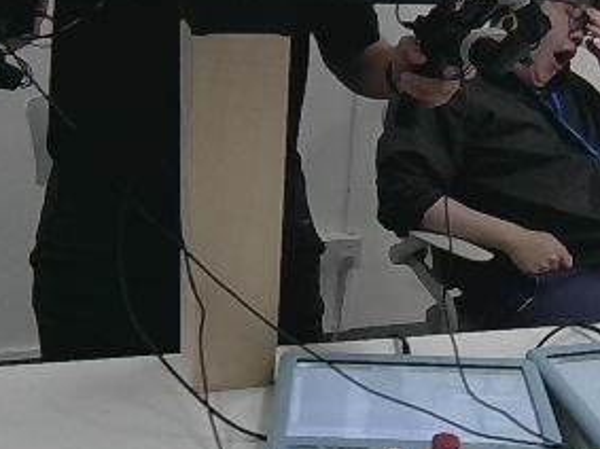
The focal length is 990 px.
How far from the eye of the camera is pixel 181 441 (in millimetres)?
1021

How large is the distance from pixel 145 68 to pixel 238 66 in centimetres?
25.7

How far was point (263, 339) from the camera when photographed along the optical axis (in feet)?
3.635

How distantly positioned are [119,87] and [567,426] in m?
0.664

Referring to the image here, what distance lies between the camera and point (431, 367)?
1.117 meters

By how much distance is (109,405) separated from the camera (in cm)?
108.4

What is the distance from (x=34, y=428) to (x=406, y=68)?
0.586 m

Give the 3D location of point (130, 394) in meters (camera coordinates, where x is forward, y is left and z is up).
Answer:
(1.103, 0.188, -0.190)

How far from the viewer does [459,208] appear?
1892 millimetres

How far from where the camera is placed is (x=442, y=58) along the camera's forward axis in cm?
111.7

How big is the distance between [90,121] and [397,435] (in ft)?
1.840

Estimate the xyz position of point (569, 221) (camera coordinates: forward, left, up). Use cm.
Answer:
(191.9, -53.1, 0.7)

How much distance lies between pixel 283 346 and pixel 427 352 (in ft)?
0.692

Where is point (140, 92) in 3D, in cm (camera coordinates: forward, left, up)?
(123.2, 19.3, 16.1)

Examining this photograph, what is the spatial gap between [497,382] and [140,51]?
576mm

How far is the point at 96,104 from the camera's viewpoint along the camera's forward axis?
124.2 centimetres

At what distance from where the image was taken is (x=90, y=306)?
4.448 feet

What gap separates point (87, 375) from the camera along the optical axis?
3.743ft
